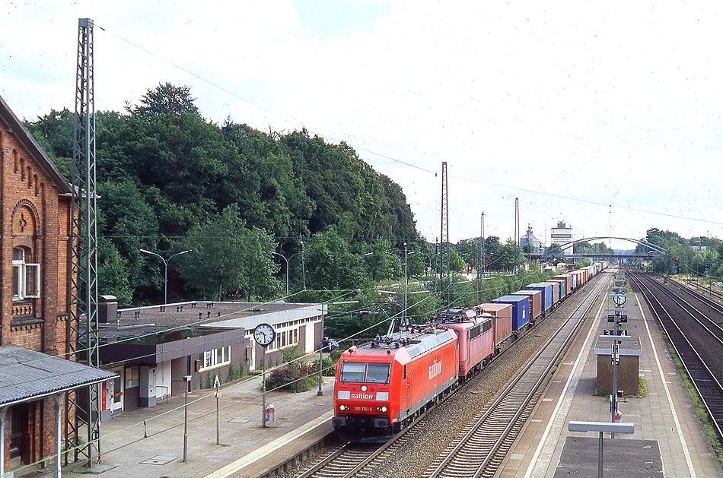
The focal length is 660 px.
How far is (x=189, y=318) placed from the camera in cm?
3584

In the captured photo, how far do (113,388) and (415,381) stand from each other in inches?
463

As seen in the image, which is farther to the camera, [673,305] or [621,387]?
[673,305]

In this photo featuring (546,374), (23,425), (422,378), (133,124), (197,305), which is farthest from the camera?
(133,124)

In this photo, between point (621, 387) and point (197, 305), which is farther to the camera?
point (197, 305)

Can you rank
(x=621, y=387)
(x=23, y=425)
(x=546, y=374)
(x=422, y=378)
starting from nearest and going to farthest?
1. (x=23, y=425)
2. (x=422, y=378)
3. (x=621, y=387)
4. (x=546, y=374)

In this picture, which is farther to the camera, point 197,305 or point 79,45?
point 197,305

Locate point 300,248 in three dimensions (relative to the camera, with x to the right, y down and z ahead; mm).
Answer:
(-7257, 1082, 78000)

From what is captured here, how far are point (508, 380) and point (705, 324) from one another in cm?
3481

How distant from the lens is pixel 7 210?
1816 centimetres

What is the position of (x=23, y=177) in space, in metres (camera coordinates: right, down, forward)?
(-9.76, -1.78, 19.05)

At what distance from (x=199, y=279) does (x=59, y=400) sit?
137 ft

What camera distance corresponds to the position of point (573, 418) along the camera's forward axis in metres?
24.3

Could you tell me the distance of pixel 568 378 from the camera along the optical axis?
109 feet

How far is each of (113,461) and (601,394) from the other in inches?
782

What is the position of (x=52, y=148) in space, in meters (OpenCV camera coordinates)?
(-32.92, -9.64, 70.06)

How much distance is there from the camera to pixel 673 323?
197 ft

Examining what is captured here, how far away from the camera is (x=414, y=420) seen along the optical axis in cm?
2397

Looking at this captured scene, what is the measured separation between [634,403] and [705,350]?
69.5 feet

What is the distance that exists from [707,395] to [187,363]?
23446 mm

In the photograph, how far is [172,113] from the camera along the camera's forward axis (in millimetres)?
75000

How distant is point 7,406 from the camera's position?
15477 mm

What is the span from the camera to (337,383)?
21109 mm
